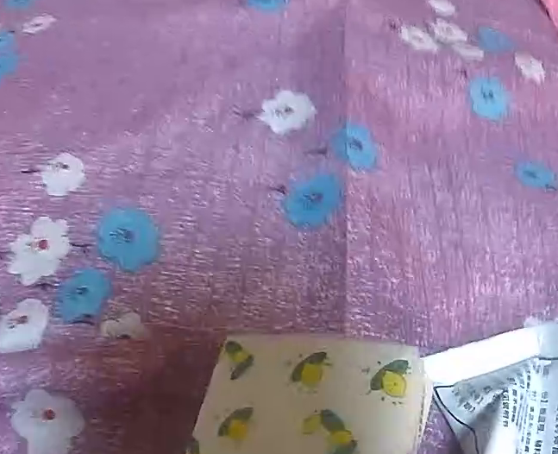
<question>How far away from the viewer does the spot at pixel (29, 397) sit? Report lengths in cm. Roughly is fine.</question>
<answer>13 centimetres</answer>
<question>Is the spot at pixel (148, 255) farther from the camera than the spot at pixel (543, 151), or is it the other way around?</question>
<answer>The spot at pixel (543, 151)</answer>
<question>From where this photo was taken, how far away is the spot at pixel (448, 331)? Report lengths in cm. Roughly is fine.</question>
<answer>16 centimetres</answer>
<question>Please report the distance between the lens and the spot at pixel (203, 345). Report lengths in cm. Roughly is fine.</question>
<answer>16 centimetres</answer>
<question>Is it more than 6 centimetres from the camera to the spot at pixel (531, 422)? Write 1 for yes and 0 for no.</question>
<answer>1</answer>
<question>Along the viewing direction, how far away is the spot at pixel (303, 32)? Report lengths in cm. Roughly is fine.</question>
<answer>26 centimetres</answer>
